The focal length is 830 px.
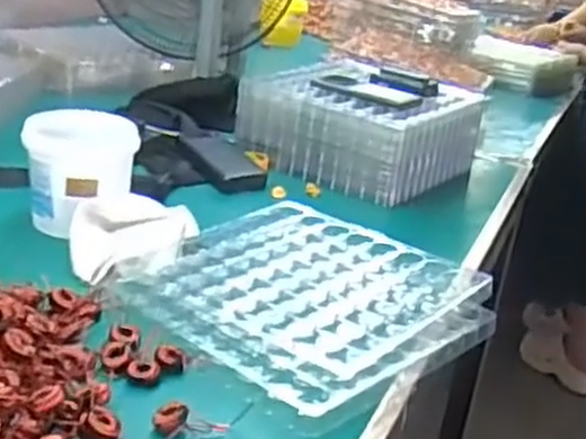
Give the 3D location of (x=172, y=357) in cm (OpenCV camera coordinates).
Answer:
(-10.5, 12.1, 73.0)

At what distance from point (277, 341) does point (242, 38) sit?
3.361 feet

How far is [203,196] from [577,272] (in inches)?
50.46

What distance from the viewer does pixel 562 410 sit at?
6.610 ft

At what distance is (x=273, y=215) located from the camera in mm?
1018

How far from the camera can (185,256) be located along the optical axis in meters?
0.90

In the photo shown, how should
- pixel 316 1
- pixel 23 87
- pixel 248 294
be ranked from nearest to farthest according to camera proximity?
pixel 248 294
pixel 23 87
pixel 316 1

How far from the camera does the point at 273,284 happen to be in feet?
2.78

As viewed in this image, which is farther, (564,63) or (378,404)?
(564,63)

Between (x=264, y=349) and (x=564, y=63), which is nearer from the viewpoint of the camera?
(x=264, y=349)

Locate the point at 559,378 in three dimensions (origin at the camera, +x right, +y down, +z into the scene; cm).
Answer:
(69.9, 41.9, 215.1)

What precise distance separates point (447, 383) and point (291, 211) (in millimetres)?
735

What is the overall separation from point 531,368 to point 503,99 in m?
0.74

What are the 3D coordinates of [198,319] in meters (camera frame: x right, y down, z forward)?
(-0.088, 0.094, 0.785)

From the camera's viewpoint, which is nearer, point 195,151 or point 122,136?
point 122,136

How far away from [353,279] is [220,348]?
0.19 meters

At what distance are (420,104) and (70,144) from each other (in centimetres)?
53.1

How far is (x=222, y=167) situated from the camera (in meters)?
1.17

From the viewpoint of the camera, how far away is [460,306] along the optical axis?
2.764 ft

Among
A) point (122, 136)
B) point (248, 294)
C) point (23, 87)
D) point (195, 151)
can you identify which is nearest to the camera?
point (248, 294)

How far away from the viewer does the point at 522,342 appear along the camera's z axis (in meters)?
2.19

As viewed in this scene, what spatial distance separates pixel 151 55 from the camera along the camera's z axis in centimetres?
165.5

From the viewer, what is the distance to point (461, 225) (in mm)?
1242
